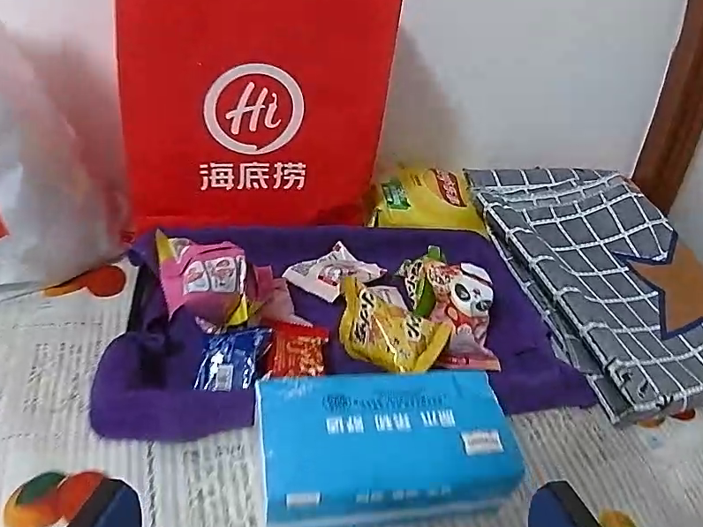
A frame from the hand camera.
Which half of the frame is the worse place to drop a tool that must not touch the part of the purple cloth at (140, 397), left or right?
left
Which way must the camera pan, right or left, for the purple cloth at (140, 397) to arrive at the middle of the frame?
left
